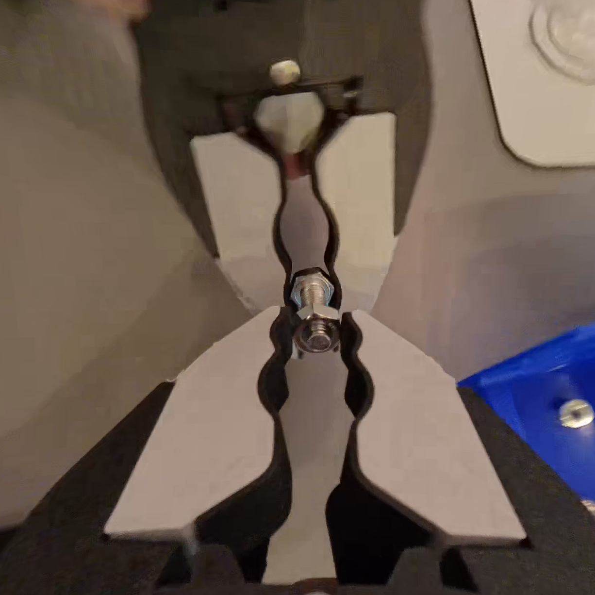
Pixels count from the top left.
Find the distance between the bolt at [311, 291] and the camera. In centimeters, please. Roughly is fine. 15
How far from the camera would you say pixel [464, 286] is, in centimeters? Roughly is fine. 26
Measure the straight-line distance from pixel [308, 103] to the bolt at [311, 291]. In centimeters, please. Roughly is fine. 7
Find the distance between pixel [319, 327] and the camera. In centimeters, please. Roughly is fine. 13
